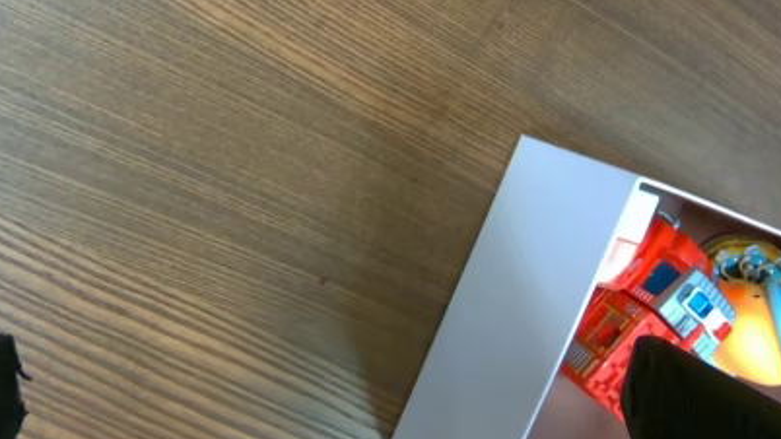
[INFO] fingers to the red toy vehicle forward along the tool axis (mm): 153
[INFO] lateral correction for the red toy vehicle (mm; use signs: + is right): +153
